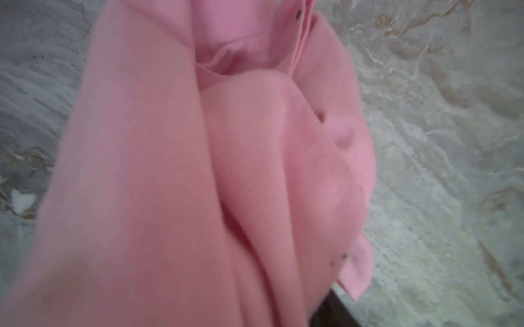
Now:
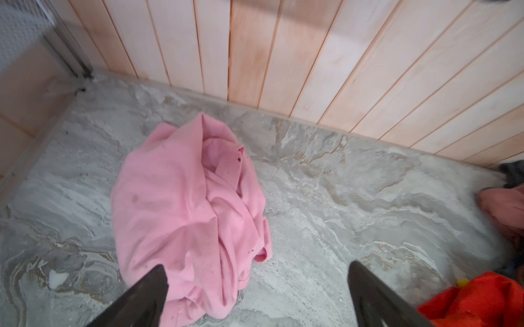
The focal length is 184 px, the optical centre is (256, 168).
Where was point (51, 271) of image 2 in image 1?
[14, 191]
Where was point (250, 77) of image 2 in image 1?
out of view
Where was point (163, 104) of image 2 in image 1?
out of view
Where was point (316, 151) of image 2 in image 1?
[415, 13]
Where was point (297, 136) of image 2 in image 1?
out of view
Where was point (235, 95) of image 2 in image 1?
out of view
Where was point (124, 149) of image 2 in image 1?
[92, 16]
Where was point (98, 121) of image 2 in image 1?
out of view
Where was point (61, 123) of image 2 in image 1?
out of view
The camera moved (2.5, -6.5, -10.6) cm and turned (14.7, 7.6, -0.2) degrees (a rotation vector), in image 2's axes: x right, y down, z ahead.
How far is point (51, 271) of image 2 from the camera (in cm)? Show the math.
Match in image 1: (14, 191)
Lens distortion: small, but non-square pixels can throw off triangulation
Estimated depth ≈ 22.4 cm
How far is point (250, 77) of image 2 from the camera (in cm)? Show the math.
Match in image 1: out of view, so can't triangulate
Estimated depth ≈ 33.5 cm
